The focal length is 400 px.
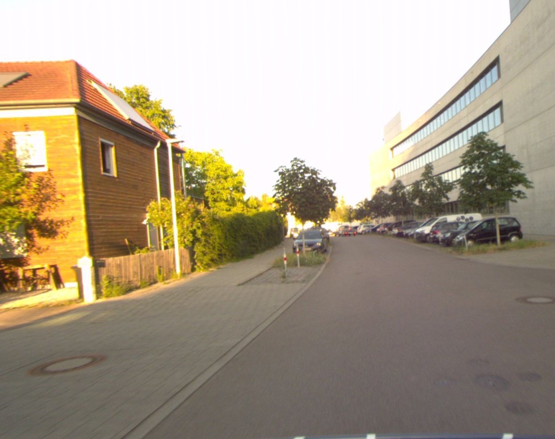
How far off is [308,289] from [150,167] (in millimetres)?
11834

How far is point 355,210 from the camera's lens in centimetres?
6485

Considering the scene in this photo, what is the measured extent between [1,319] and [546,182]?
2575 centimetres

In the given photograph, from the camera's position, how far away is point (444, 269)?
42.5 feet

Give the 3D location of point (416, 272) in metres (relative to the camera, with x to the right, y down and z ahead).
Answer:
(4.70, 1.77, 12.84)

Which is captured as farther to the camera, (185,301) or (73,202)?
(73,202)

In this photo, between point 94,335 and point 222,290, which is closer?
point 94,335

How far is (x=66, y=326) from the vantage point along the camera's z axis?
929cm

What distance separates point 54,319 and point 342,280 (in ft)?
23.3

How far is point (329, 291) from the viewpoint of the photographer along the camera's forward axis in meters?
10.5

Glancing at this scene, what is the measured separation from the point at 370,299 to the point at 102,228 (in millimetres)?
10919

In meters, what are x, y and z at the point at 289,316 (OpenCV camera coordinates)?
(0.31, 1.90, 7.97)

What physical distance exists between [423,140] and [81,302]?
47.1 m

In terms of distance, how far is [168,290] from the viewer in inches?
507

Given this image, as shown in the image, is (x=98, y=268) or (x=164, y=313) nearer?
(x=164, y=313)

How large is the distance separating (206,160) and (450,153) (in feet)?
85.0

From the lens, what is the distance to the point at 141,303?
10.9 m

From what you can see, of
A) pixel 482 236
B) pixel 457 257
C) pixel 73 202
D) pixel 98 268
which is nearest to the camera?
pixel 98 268

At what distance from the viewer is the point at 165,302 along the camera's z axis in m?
10.6

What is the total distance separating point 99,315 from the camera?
9.89m

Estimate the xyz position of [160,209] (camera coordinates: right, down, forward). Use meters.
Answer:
(-4.21, -0.33, 17.21)

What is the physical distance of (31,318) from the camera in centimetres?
1050

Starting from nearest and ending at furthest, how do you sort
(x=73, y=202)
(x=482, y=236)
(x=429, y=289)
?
(x=429, y=289) < (x=73, y=202) < (x=482, y=236)
